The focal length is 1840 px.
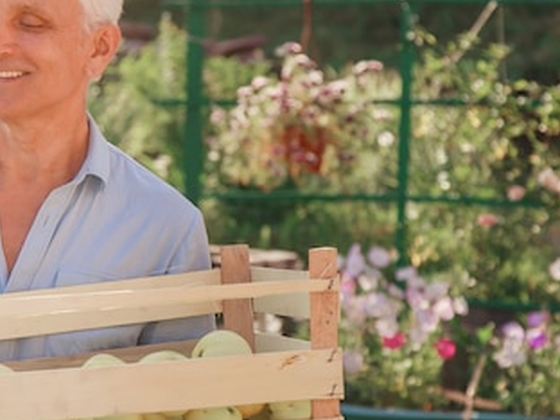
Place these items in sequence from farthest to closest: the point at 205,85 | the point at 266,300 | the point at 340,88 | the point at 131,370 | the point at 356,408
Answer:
the point at 205,85
the point at 340,88
the point at 356,408
the point at 266,300
the point at 131,370

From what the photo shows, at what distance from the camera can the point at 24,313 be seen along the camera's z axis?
89.9 inches

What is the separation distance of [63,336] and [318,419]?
376 millimetres

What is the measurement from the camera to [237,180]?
8123 mm

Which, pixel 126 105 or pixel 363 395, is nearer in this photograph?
pixel 363 395

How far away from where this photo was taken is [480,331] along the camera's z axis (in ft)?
20.1

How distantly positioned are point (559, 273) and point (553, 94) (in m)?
0.97

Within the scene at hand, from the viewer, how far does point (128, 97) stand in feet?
31.0

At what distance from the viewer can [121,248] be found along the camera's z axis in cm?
256

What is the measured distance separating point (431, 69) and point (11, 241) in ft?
15.6

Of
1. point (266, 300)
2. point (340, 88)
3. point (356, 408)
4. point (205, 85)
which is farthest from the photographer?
point (205, 85)

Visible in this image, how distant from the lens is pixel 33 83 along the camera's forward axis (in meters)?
2.44

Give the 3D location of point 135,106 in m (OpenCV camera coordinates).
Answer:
(-0.73, -0.52, 9.34)

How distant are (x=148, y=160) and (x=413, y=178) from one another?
5.86 feet

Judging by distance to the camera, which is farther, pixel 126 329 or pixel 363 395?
pixel 363 395

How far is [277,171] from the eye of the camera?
25.1 feet

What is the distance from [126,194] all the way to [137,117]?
688cm

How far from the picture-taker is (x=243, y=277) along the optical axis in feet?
8.53

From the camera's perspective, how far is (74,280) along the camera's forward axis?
8.18ft

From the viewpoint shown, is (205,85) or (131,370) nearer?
(131,370)

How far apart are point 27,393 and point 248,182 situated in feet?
19.6

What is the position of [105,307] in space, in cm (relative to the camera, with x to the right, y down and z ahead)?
(-22, 12, 233)

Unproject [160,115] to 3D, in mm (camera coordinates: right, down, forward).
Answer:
(-602, -476, 9281)
